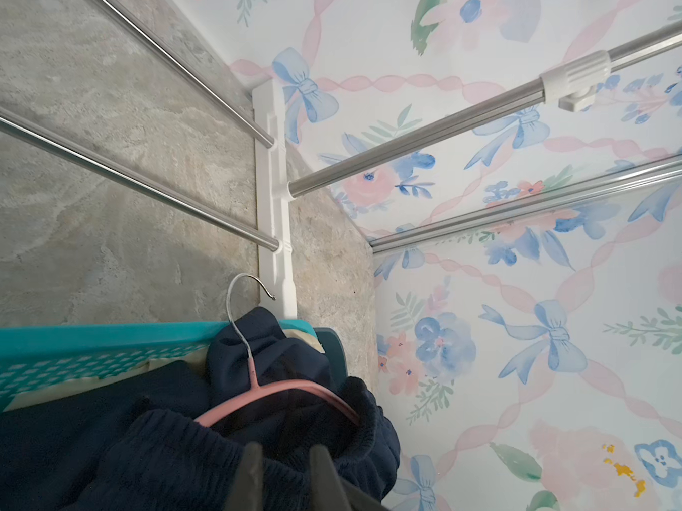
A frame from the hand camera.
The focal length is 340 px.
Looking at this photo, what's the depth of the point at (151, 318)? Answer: 30.2cm
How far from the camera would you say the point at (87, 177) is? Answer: 27.3cm
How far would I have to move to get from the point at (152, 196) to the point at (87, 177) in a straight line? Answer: 5.4cm
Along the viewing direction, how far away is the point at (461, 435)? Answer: 74.3cm
